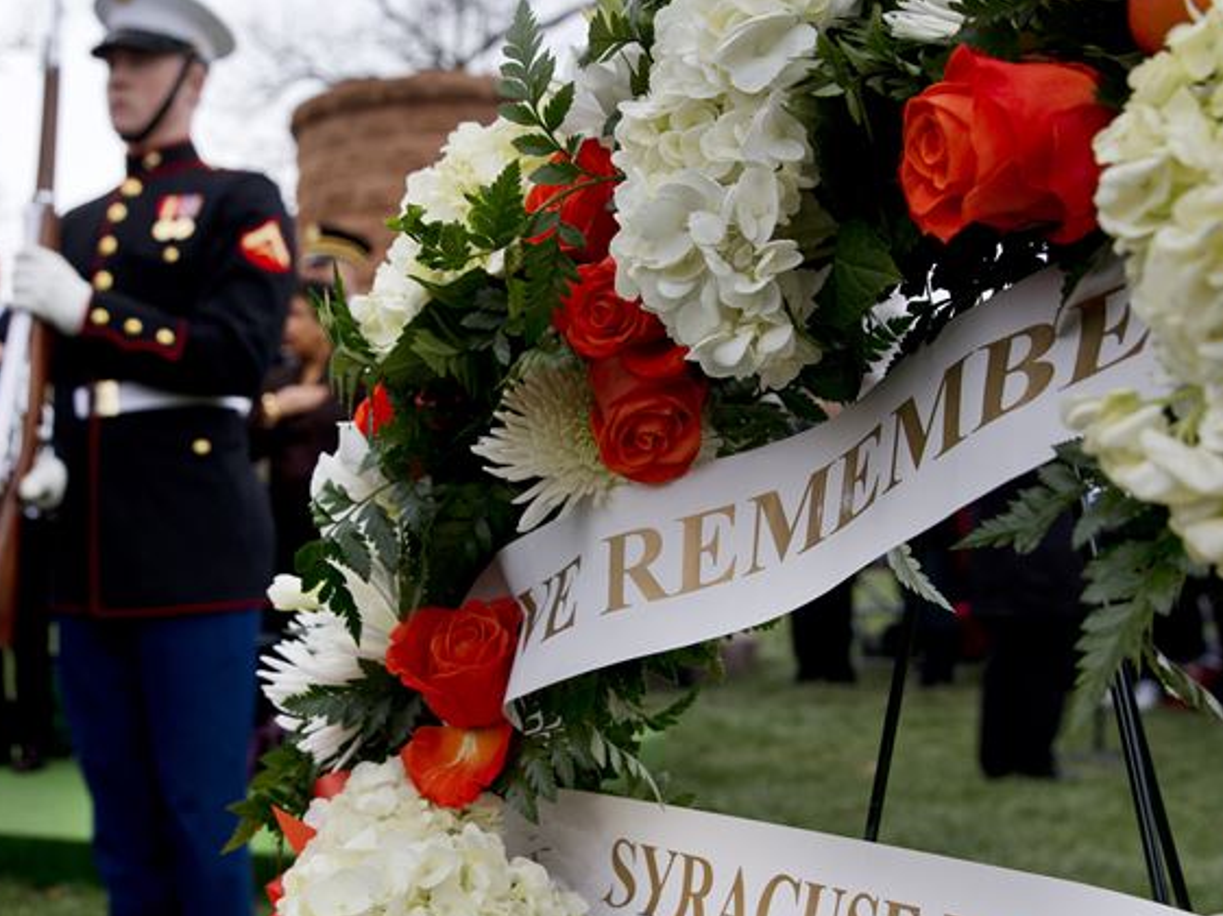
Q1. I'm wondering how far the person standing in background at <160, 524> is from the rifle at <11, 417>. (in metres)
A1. 0.32

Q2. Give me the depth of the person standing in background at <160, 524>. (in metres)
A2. 4.45

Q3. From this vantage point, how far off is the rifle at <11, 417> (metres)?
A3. 4.50

